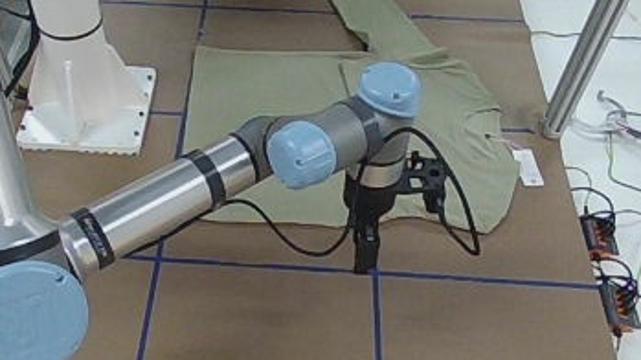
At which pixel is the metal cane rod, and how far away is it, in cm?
(614, 116), 162.5 cm
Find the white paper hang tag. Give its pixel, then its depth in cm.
(529, 169), 138.7 cm
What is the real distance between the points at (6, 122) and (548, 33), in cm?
166.3
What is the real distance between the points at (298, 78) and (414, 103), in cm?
79.7
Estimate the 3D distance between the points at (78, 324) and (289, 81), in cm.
104.5
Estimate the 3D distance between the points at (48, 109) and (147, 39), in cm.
33.0
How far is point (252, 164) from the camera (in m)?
0.877
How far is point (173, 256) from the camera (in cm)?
125.7
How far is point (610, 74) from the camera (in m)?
1.718
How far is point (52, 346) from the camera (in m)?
0.645
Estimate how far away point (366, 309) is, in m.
1.190
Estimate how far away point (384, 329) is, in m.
1.166
